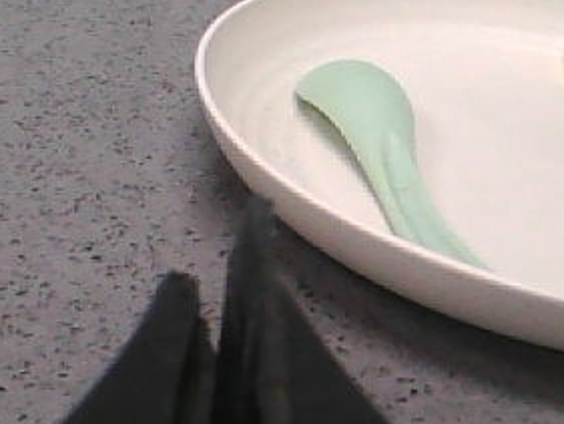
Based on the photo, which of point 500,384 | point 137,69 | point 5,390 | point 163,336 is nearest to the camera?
point 163,336

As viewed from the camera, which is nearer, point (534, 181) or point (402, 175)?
point (402, 175)

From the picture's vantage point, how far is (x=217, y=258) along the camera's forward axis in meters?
0.26

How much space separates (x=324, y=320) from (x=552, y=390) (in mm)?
55

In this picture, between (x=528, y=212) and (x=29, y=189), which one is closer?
(x=29, y=189)

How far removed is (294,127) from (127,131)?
0.181 ft

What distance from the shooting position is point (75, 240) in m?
0.26

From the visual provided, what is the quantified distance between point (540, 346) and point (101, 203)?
4.85 inches

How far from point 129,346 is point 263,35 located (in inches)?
10.17

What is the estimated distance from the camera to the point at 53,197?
27.8 cm

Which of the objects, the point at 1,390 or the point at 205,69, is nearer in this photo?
the point at 1,390

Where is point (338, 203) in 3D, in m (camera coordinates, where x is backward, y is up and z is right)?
(-0.290, 0.002, 0.016)

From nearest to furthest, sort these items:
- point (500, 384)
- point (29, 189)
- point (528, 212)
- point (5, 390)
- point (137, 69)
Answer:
point (5, 390)
point (500, 384)
point (29, 189)
point (528, 212)
point (137, 69)

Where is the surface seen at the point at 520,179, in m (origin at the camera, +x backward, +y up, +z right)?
(-0.319, 0.011, 0.076)

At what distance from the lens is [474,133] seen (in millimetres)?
342

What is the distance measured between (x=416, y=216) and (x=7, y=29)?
19.0 cm

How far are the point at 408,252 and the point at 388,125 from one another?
87mm

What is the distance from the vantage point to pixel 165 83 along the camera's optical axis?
354 millimetres

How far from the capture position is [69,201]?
0.28 meters

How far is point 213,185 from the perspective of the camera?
0.969 ft

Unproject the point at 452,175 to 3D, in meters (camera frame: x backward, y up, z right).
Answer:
(-0.315, 0.012, 0.054)

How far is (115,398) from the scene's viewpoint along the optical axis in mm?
90

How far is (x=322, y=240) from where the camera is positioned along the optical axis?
0.825 feet
